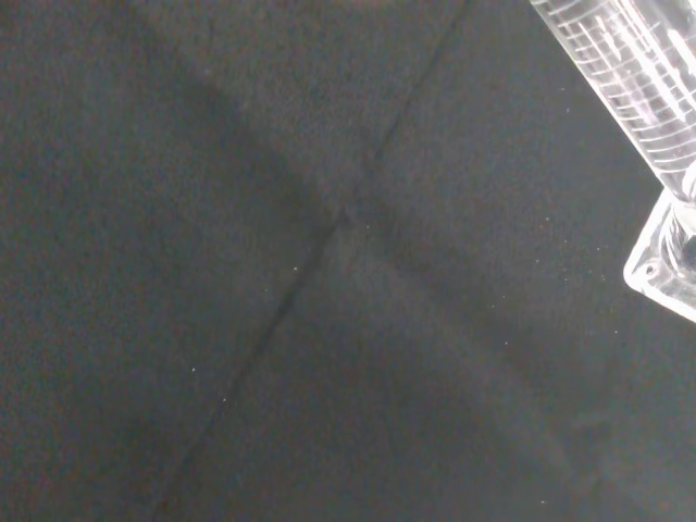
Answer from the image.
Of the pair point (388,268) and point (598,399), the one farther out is point (598,399).
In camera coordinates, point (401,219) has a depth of 12.4 inches.
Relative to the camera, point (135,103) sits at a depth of 9.5 inches.
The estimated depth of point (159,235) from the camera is 9.5 inches.
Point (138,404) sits 9.1 inches from the camera.
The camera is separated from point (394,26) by 12.8 inches.
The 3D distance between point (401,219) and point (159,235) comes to 4.7 inches.
